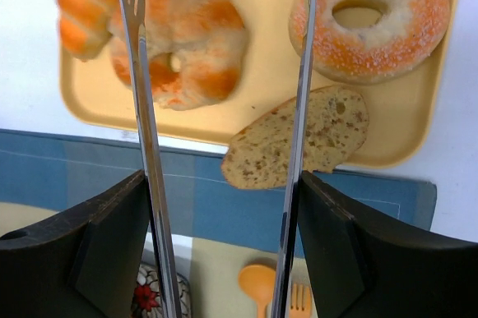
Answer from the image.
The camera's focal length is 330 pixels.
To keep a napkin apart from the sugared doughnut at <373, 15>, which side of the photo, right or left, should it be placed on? left
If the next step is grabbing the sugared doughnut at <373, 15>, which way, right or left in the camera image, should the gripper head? right
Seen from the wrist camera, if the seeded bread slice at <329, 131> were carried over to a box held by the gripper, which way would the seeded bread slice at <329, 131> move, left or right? left
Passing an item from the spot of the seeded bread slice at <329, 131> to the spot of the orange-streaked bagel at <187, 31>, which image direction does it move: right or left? left
